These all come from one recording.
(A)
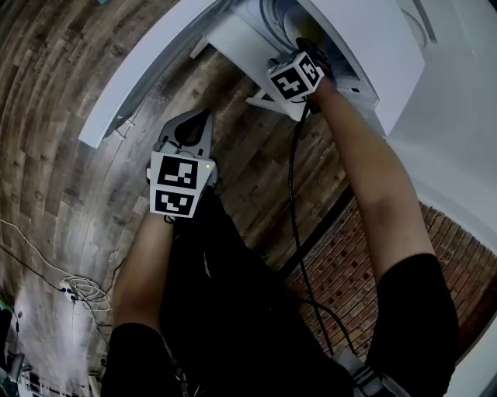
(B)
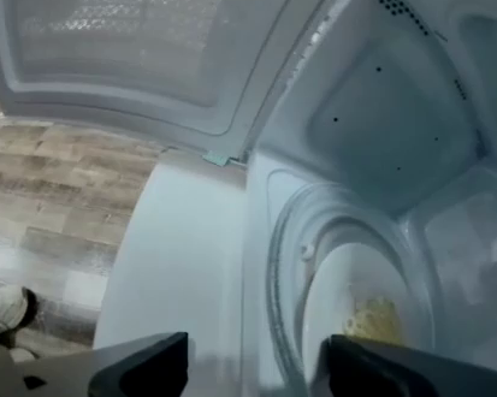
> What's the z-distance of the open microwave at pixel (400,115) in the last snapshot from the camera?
About 14.8 centimetres.
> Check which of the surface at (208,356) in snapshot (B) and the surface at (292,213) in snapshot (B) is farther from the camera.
The farther one is the surface at (292,213) in snapshot (B).
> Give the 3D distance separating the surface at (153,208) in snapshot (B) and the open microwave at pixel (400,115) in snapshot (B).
I'd say 25.2 centimetres.
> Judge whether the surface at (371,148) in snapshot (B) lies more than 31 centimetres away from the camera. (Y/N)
N
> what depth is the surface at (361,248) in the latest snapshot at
I'd say 12.5 centimetres.
